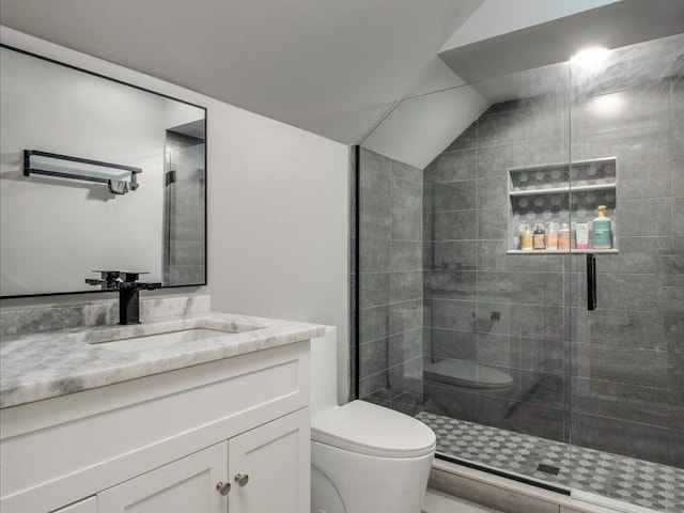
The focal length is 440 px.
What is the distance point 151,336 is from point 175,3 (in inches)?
40.6

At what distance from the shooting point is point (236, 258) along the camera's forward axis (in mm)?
1804

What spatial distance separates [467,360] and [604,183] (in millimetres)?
1256

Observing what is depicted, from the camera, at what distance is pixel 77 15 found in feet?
4.08

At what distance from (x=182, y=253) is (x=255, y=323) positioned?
431 millimetres

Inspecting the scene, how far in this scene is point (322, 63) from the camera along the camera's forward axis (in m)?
1.95

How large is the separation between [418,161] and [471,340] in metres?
1.12

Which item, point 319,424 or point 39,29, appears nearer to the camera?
point 39,29

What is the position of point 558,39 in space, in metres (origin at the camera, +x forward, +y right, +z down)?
(2.09, 1.03, -1.04)

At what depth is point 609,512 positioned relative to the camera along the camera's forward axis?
1.73 m

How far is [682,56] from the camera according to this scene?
2.11 metres

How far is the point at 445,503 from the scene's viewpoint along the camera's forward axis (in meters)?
2.00

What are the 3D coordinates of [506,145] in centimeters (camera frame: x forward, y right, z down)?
(255, 95, -64)

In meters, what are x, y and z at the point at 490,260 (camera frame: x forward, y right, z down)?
(2.56, 0.86, 0.02)

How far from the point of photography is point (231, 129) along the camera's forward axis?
1.78m

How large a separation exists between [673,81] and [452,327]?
1682 millimetres

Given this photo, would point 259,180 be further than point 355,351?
No

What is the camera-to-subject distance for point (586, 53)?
2199 millimetres

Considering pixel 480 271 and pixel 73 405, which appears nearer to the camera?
pixel 73 405

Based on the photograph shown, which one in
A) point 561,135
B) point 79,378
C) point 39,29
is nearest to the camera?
point 79,378

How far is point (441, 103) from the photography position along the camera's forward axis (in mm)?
2500

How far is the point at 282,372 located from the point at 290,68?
130cm

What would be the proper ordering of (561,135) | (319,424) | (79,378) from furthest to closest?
(561,135) → (319,424) → (79,378)
